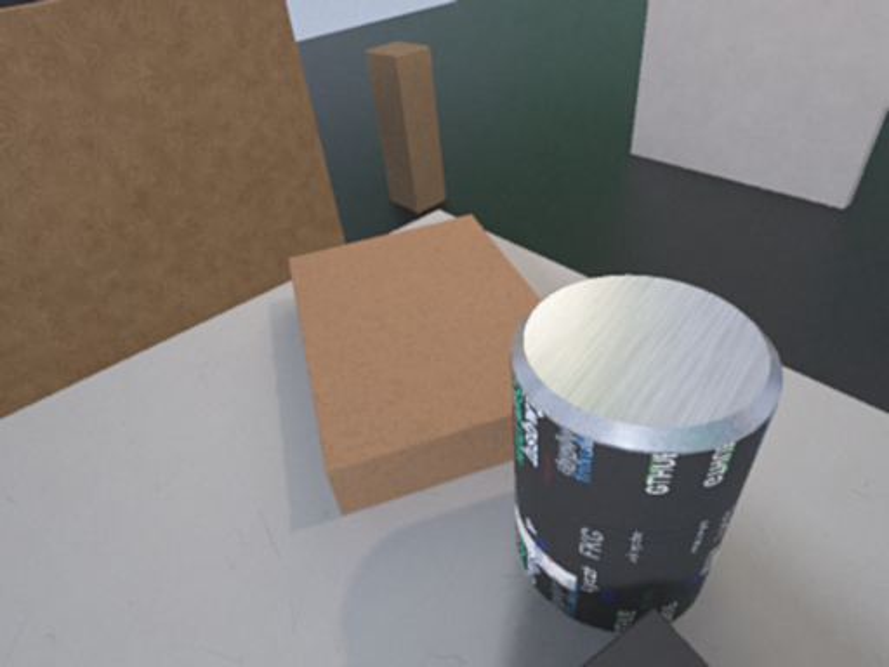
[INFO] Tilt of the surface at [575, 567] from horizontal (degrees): 90
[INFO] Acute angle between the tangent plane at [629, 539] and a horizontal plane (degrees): 90
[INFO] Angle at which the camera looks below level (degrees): 39
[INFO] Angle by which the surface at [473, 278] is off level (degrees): 0
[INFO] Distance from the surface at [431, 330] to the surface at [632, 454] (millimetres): 170
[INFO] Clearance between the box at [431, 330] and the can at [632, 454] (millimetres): 16
